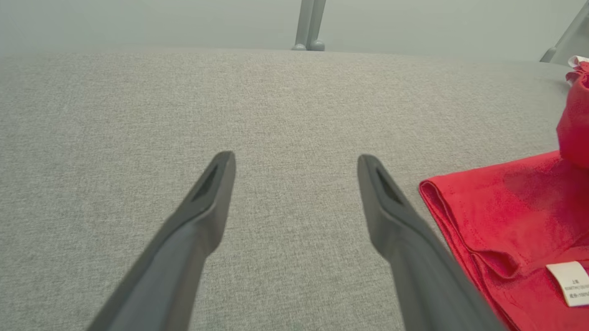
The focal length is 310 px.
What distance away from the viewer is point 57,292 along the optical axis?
16.8 cm

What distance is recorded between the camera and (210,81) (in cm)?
32.6

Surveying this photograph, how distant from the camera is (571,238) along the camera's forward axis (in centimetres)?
24.3

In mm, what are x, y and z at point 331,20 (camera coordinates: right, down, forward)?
(89, -349, 713)

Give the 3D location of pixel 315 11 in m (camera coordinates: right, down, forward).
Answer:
(0.047, -0.352, 0.673)

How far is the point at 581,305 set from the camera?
212 millimetres

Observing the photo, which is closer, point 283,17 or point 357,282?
point 357,282

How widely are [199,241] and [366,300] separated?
154mm

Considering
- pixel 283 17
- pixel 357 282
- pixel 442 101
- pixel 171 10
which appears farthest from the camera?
pixel 283 17

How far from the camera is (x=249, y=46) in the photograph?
0.68 metres

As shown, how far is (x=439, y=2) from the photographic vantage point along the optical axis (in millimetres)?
758

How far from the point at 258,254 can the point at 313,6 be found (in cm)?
62.5

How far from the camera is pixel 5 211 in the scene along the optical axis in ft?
0.64

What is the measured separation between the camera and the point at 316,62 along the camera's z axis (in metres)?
0.40

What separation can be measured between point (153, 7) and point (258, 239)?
0.56 metres

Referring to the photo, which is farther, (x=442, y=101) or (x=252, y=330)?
(x=442, y=101)

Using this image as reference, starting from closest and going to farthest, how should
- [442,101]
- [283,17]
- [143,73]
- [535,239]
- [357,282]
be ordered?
[357,282]
[535,239]
[143,73]
[442,101]
[283,17]

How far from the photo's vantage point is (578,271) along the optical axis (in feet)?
0.74

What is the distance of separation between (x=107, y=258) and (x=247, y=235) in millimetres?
88

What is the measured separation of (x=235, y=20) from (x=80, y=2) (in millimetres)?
291

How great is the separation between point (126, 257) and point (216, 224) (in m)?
0.14

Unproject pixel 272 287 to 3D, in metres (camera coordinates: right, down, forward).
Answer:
(-0.014, 0.075, 0.192)

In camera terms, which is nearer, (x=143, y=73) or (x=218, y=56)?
(x=143, y=73)
